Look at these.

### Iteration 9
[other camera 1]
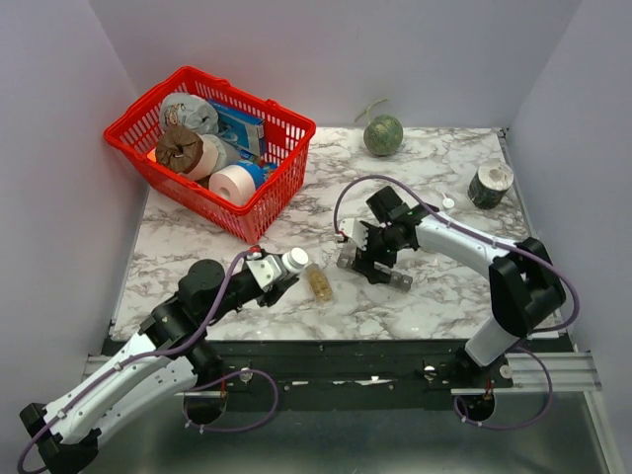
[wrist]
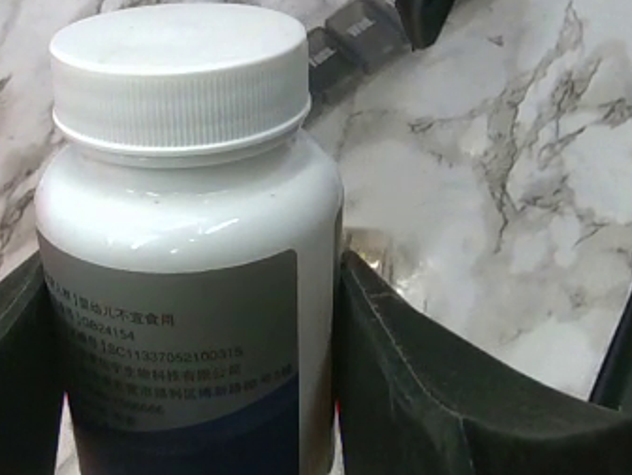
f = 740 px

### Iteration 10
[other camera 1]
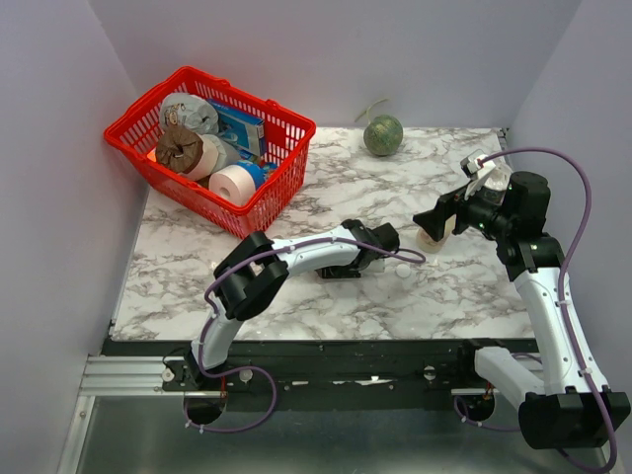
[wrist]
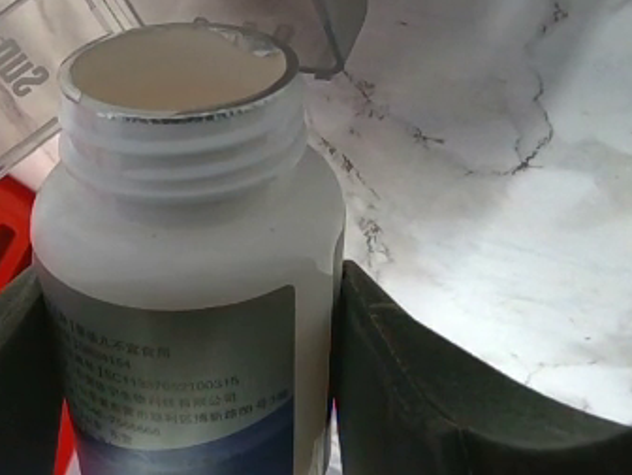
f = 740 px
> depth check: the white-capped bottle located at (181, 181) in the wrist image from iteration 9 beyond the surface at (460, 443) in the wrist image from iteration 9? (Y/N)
Y
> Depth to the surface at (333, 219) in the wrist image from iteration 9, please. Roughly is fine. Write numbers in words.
eleven centimetres
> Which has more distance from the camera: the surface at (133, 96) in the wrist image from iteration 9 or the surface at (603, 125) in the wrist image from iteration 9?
the surface at (603, 125) in the wrist image from iteration 9
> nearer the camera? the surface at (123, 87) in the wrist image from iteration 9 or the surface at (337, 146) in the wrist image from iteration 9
the surface at (123, 87) in the wrist image from iteration 9
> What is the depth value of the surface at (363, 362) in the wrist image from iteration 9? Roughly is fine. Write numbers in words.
eleven centimetres
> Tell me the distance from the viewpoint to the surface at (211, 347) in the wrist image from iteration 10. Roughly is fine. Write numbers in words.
eleven centimetres
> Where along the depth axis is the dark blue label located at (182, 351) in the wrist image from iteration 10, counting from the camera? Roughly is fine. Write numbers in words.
ten centimetres
